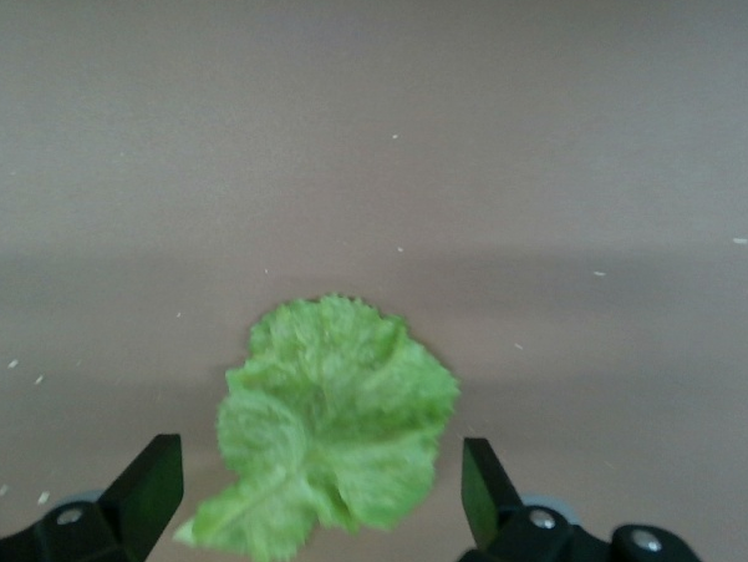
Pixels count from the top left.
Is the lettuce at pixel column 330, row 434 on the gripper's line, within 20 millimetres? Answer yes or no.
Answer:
no
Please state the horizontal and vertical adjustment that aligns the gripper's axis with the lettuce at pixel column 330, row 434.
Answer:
Left by 0.003 metres / down by 0.035 metres.
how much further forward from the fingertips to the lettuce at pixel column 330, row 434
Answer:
Roughly 0.084 metres.
